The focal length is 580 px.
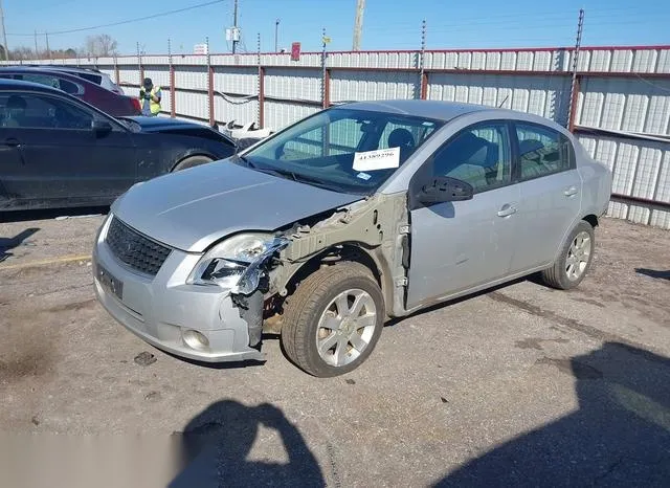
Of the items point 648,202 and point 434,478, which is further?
point 648,202

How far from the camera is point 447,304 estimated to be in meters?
4.98

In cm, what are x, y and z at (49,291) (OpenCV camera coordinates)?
(-235, 39, 480)

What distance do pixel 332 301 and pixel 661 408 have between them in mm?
2129

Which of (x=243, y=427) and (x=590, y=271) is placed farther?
(x=590, y=271)

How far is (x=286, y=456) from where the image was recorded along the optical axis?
115 inches

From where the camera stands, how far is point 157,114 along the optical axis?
54.9ft

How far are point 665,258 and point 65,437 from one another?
6.52m

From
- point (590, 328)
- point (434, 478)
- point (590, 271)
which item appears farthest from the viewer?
point (590, 271)

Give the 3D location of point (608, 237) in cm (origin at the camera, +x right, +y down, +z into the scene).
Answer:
(355, -9, 755)

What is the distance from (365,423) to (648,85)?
6727mm

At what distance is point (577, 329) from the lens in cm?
470

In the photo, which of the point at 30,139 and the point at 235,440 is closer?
the point at 235,440

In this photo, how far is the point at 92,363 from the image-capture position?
3.71 m

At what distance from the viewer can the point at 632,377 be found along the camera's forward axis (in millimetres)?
3955

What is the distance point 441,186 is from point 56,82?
382 inches

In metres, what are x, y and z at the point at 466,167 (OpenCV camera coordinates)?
(0.96, -0.56, 4.25)

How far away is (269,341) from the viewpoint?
414 centimetres

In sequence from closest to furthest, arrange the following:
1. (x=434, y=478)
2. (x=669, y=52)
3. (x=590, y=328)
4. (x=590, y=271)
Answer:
(x=434, y=478) < (x=590, y=328) < (x=590, y=271) < (x=669, y=52)

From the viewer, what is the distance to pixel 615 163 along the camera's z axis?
27.1ft

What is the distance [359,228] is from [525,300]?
2392 mm

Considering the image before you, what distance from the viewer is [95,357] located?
3.79 meters

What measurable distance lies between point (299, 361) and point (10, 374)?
69.5 inches
